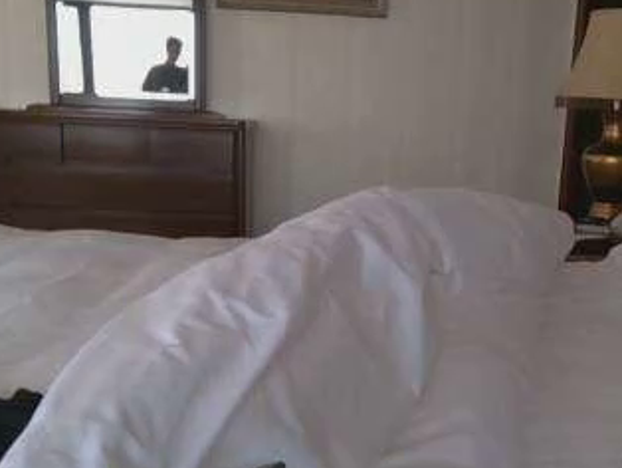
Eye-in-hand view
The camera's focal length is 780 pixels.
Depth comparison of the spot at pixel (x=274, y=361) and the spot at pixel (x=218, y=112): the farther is the spot at pixel (x=218, y=112).
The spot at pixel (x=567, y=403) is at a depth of 1.03 m.
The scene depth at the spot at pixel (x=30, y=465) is 0.34 m.
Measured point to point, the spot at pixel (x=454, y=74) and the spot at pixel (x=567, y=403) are 3.03 m apart.
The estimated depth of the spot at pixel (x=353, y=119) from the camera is 3.90 m.
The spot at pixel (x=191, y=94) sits 3.86 m from the camera.
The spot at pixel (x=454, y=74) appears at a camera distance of 3.86 m.
